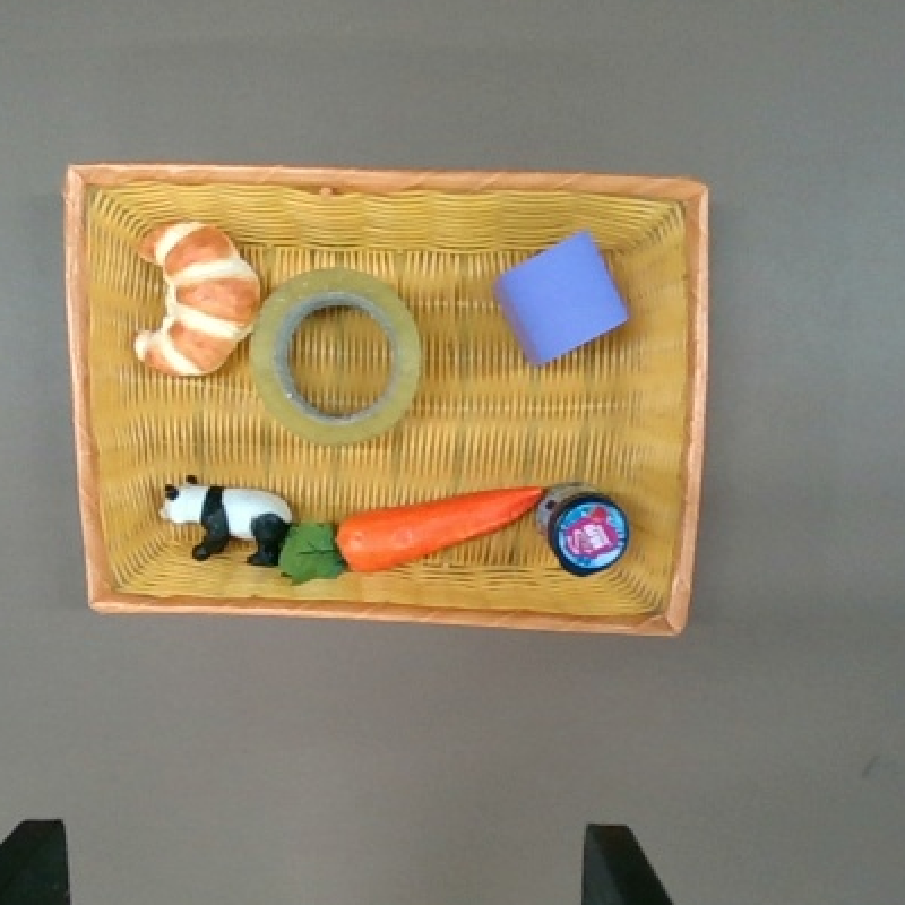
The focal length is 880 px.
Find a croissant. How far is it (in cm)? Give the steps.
Pixel: (216, 292)
Edge pixels: (195, 373), (202, 224)
Span in the image = sqrt((202 - 195)^2 + (373 - 224)^2) = 149 px
Actual span: about 9.5 cm
Distance from the camera = focal length * actual span / span in the image = 880 * 9.5 / 149 = 56.1 cm
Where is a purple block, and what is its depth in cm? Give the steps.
Pixel: (562, 299)
Edge pixels: (512, 323), (609, 275)
Span in the image = sqrt((609 - 512)^2 + (323 - 275)^2) = 108 px
Actual span: about 6.5 cm
Distance from the camera = focal length * actual span / span in the image = 880 * 6.5 / 108 = 53.0 cm
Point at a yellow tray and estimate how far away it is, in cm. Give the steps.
Pixel: (607, 417)
Edge pixels: (73, 385), (702, 407)
Span in the image = sqrt((702 - 73)^2 + (407 - 385)^2) = 629 px
Actual span: about 40.1 cm
Distance from the camera = focal length * actual span / span in the image = 880 * 40.1 / 629 = 56.1 cm
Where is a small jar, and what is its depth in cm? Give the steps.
Pixel: (582, 523)
Edge pixels: (551, 543), (617, 507)
Span in the image = sqrt((617 - 551)^2 + (543 - 507)^2) = 75 px
Actual span: about 4.6 cm
Distance from the camera = focal length * actual span / span in the image = 880 * 4.6 / 75 = 54.0 cm
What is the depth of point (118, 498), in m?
0.60
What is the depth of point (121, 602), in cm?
59.0
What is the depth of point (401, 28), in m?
0.58
